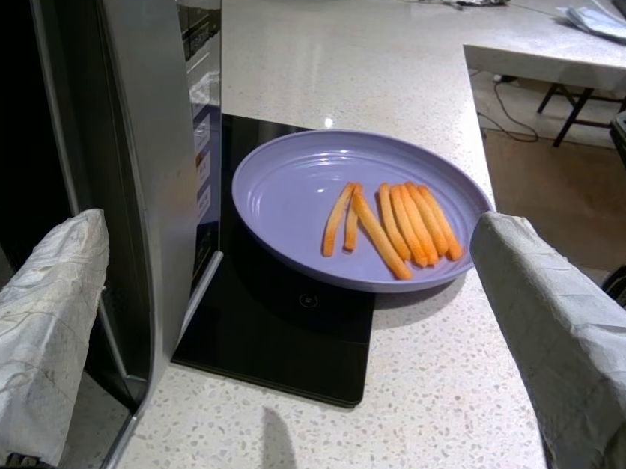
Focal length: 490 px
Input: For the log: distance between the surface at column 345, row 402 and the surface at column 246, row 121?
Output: 12.6 in
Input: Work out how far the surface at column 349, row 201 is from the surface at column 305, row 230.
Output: 2.0 in
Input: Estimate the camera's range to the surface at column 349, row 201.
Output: 15.9 in
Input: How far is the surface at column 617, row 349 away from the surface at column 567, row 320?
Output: 0.3 in
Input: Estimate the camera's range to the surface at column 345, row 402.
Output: 10.7 in
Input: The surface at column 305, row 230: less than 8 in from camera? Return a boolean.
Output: false
